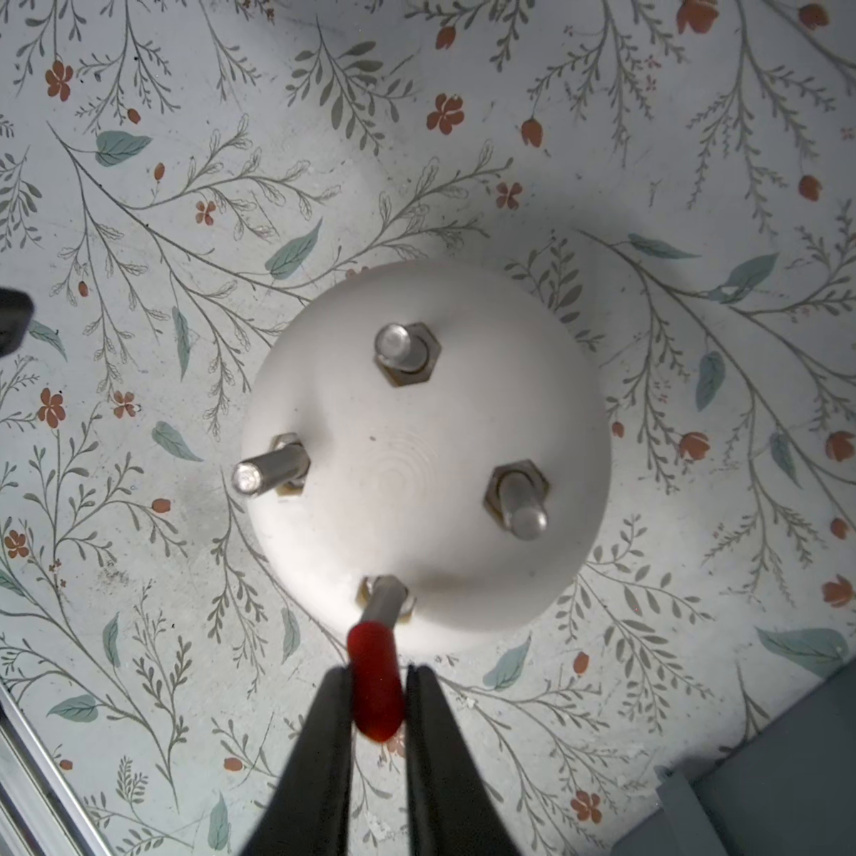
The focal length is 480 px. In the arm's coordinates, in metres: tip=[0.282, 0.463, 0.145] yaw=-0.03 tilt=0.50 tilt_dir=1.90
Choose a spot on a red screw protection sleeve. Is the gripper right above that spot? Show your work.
Red screw protection sleeve: at (372, 689)
Spot straight below the gripper: (387, 693)
Gap right in the picture ~ 0.000 m
Gap up in the picture ~ 0.008 m
Picture right, in the arm's axes = (cos(yaw), sin(yaw)) = (cos(-0.03), sin(-0.03)) = (1.000, -0.030)
Picture up, in the arm's axes = (-sin(yaw), cos(yaw)) = (0.030, 1.000)
Move = gap right * picture right + gap up * picture up = 0.000 * (1.000, -0.030) + 0.008 * (0.030, 1.000) = (0.000, 0.008) m
Goal = tip + move = (0.282, 0.463) + (0.000, 0.008) = (0.282, 0.471) m
Distance to move = sqrt(0.000**2 + 0.008**2) = 0.008 m
Lined up (within 0.02 m)? 0.008 < 0.02, so yes
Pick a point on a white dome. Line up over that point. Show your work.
White dome: at (425, 459)
Spot straight below the gripper: (387, 693)
Gap right in the picture ~ 0.006 m
Gap up in the picture ~ 0.042 m
Picture right, in the arm's axes = (cos(yaw), sin(yaw)) = (cos(-0.03), sin(-0.03)) = (1.000, -0.030)
Picture up, in the arm's axes = (-sin(yaw), cos(yaw)) = (0.030, 1.000)
Move = gap right * picture right + gap up * picture up = 0.006 * (1.000, -0.030) + 0.042 * (0.030, 1.000) = (0.007, 0.042) m
Goal = tip + move = (0.282, 0.463) + (0.007, 0.042) = (0.289, 0.505) m
Distance to move = sqrt(0.007**2 + 0.042**2) = 0.043 m
Lined up to begin with (within 0.02 m)? 0.043 >= 0.02, so no
